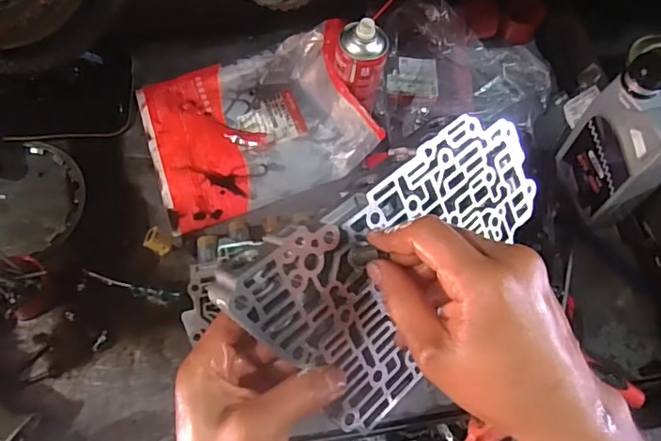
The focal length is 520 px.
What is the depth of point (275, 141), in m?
0.680
